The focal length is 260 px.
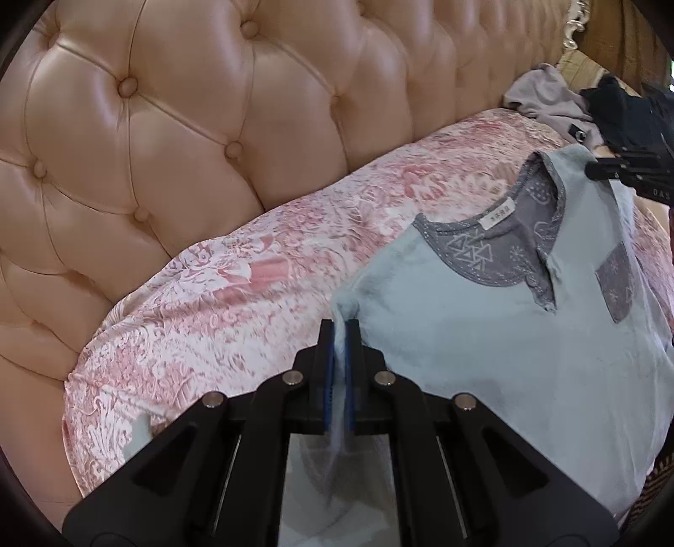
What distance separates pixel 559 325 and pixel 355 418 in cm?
19.1

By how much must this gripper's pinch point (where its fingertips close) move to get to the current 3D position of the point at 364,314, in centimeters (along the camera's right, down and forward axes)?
(1.5, -1.3, 1.2)

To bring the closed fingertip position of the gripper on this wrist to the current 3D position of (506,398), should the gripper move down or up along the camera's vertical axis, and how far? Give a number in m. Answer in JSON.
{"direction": "down", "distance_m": 0.044}

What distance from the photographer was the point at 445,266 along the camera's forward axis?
167 millimetres

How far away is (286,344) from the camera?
0.604 feet

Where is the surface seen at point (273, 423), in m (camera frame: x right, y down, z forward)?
(-0.017, 0.039, 0.059)

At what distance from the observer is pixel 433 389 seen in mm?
137

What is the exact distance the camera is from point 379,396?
0.240ft

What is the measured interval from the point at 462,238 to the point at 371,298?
0.089 metres

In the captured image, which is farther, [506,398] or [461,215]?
[461,215]

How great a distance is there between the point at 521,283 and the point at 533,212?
0.081 meters

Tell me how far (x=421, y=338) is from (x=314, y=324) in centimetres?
8.1

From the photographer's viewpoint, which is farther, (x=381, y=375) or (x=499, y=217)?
(x=499, y=217)

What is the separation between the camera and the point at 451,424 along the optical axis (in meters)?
0.061

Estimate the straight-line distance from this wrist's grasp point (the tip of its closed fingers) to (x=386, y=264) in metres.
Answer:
0.057

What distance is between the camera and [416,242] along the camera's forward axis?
0.554 feet

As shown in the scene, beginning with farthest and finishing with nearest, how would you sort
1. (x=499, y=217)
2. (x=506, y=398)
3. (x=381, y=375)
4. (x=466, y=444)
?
(x=499, y=217) → (x=506, y=398) → (x=381, y=375) → (x=466, y=444)

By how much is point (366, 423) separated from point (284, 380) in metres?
0.029

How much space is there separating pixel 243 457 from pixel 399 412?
0.042 meters

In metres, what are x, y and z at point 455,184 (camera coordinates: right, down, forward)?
(0.133, -0.103, 0.261)

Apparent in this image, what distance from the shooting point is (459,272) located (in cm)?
16.6

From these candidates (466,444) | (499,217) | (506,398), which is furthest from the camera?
(499,217)

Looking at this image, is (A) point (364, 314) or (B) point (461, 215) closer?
(A) point (364, 314)

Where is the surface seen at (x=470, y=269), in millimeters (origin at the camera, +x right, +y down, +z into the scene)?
(94, -5, 167)

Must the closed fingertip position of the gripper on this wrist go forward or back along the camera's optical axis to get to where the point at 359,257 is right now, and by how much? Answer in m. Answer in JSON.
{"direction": "forward", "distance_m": 0.099}

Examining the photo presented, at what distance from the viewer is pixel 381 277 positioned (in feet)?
0.500

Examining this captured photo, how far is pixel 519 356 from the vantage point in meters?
0.138
